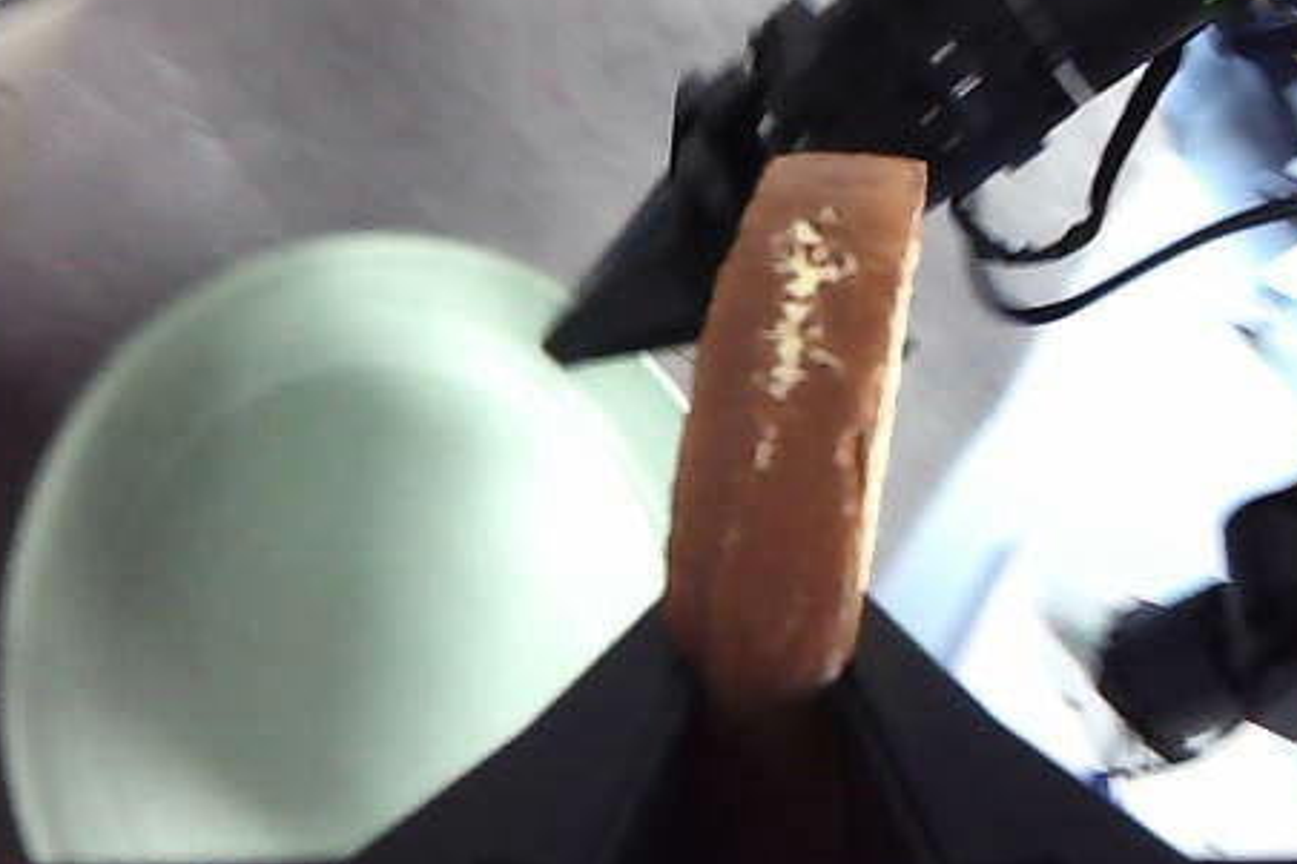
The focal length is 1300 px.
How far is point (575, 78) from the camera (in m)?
0.58
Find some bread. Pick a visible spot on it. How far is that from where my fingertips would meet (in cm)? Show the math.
Where the fingertips would meet: pixel (761, 609), depth: about 13.3 cm
Bread: pixel (781, 466), depth: about 10.0 cm
Forward = object depth - fingertip depth = 10.0 - 13.3 = -3.3 cm
Right of the fingertips: about 0.2 cm
Down from the fingertips: about -1.8 cm
Total distance = sqrt(forward^2 + right^2 + down^2) = sqrt((-3.3)^2 + 0.2^2 + (-1.8)^2) = 3.8 cm
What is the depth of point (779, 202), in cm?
11.2
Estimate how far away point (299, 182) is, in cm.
46.8
